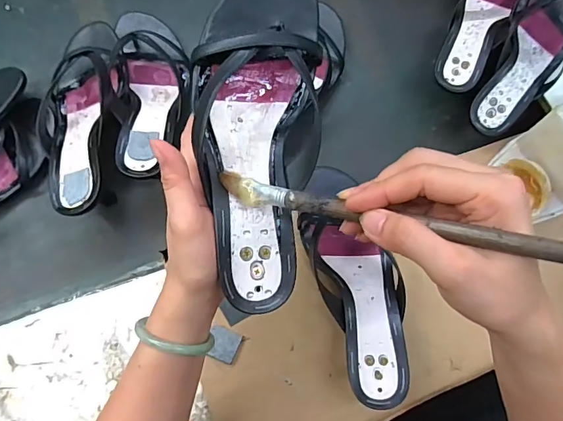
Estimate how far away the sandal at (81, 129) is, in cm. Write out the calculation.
Edge pixels: (86, 24), (62, 215)
Real span ≈ 22.0 cm
Apparent span = sqrt((86 - 62)^2 + (215 - 24)^2) = 193 px
Focal length ≈ 430 px
Depth = focal length * real span / apparent span = 430 * 22.0 / 193 = 49.0 cm
